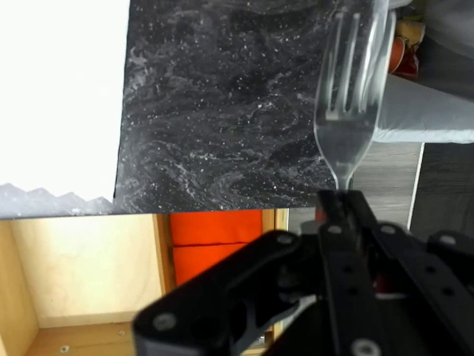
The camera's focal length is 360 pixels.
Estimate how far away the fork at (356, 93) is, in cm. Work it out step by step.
True size ≈ 3.1 cm
Edges: (318, 86), (381, 98)
Apparent size = √((381 - 318)² + (98 - 86)²) = 64 px
Distance from the camera = focal length × true size / apparent size = 360 × 3.1 / 64 = 17.4 cm
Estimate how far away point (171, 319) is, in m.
0.09
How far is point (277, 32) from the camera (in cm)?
31.0
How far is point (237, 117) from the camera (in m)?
0.33
